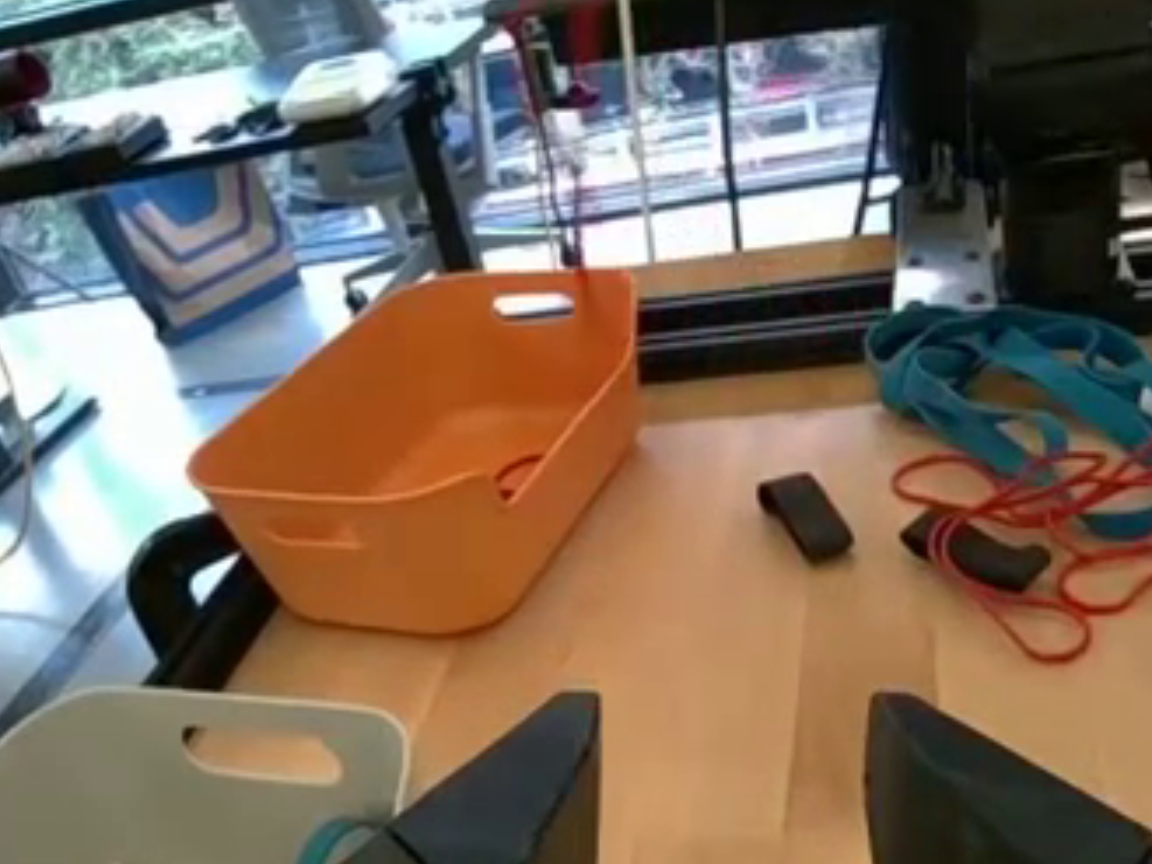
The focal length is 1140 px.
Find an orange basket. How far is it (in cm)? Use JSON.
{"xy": [446, 425], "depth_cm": 60.7}
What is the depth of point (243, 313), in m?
3.471
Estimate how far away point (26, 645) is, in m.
2.192
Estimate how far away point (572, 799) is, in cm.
8.3
